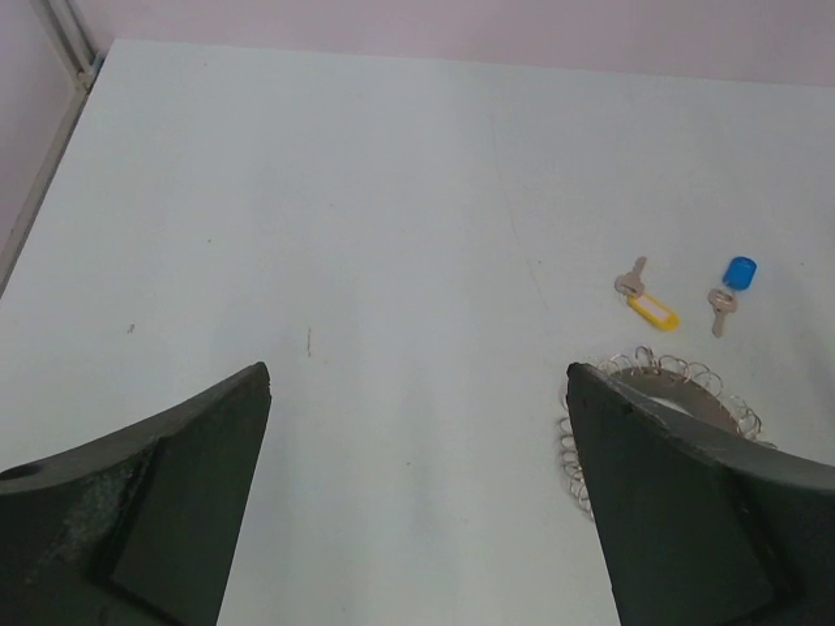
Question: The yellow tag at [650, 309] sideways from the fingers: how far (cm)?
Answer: 20.8 cm to the right

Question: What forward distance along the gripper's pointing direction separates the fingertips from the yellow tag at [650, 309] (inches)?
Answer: around 8.4 in

